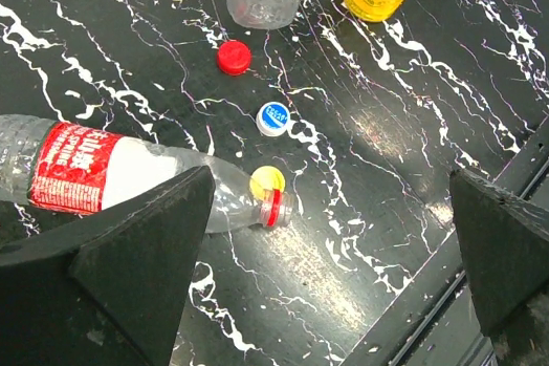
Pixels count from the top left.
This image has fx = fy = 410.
(1) In the real world, how wide is the red cap at (233, 57)? Roughly is fine.
Solution: Just about 3 cm.
(2) How much jaw opening does the round white cap at (272, 120) require? Roughly is fine.
Solution: roughly 3 cm
(3) Which is closer to where the photo was taken from, the red label at (72, 164) or the red cap at (233, 57)?
Solution: Pretty sure it's the red label.
(4) Need depth of the round white cap at (272, 120) from the camera. Roughly is fine.
Solution: Roughly 38 cm from the viewpoint.
